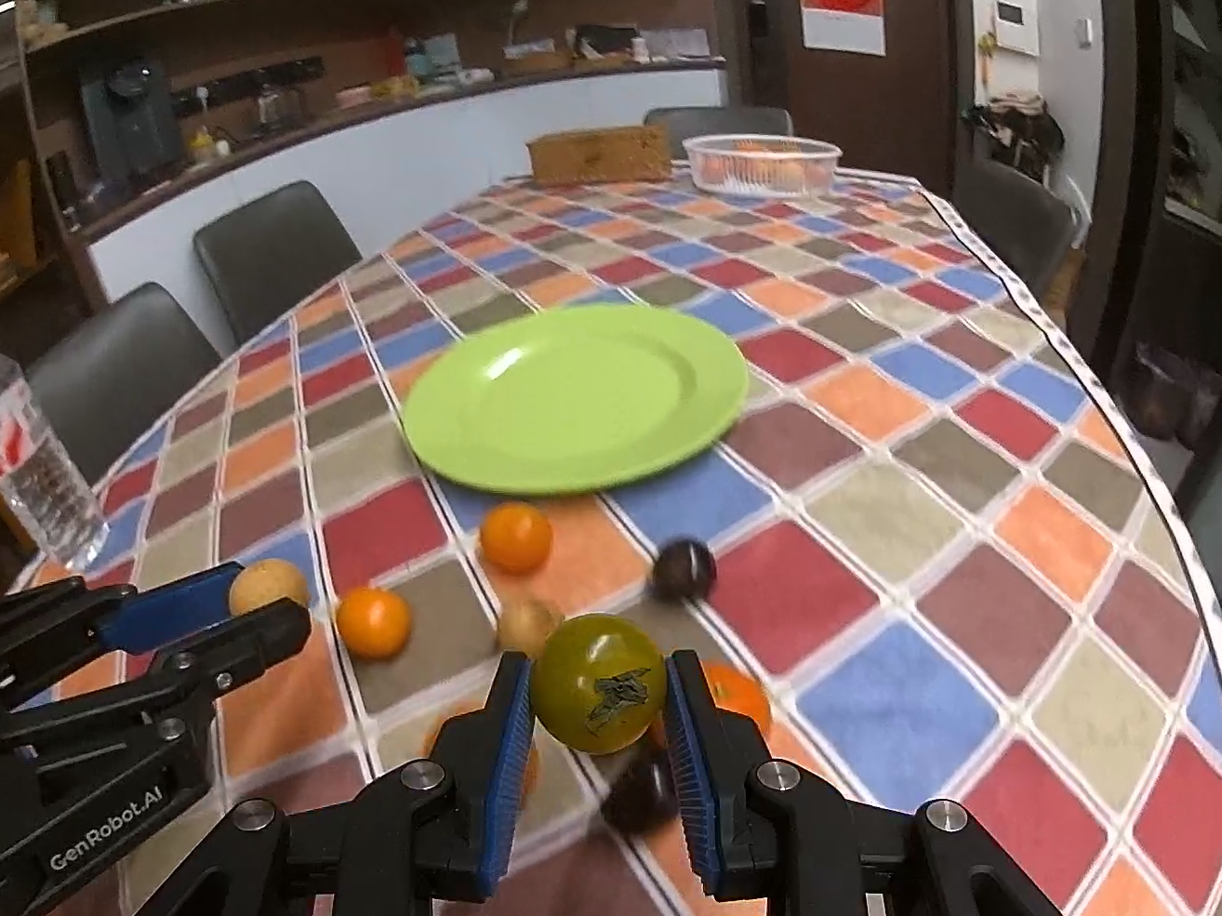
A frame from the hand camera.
If a radar at the camera scanned the scene, which of the tan fruit at (270, 587) or the green tomato at (600, 682) would give the longer echo delay?
=> the tan fruit
If this photo were flipped left-to-right, would the green tomato at (600, 682) be to the right or left of the tan fruit at (270, 587)?
=> left
Would a camera move just long enough to touch the green tomato at (600, 682) be too short to touch the tan fruit at (270, 587)?
=> yes
